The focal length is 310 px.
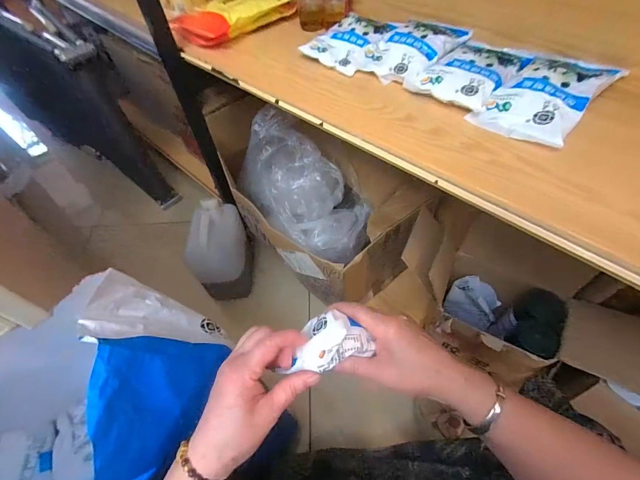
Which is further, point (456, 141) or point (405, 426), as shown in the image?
point (405, 426)

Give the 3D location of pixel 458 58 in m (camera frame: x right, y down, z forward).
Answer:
(0.203, -0.266, 0.457)

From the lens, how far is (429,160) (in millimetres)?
382

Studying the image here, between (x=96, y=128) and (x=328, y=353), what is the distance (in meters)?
1.617

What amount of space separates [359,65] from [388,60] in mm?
46

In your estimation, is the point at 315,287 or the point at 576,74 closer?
the point at 576,74

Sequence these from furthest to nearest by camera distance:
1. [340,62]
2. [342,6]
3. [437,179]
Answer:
[342,6] > [340,62] > [437,179]

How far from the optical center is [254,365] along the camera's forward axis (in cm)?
26.7

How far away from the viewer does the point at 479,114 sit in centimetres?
41.5

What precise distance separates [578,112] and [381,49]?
295 mm

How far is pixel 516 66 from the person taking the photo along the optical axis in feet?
1.491

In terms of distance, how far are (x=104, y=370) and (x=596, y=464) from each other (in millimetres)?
433

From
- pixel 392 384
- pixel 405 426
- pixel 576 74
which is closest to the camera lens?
pixel 392 384

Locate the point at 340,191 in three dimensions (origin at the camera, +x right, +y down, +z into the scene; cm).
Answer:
(4.7, -11.0, 70.4)

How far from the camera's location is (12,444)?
396mm

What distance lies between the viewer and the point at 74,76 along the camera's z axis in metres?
1.318

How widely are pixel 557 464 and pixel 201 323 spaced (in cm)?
43.4

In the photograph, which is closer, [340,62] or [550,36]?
[340,62]

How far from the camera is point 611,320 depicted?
1.632ft

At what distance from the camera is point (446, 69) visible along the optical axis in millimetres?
446

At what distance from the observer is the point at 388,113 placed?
434 millimetres

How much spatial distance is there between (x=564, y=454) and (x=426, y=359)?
0.131 meters

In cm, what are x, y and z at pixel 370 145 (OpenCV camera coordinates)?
(6.5, -12.3, 40.2)
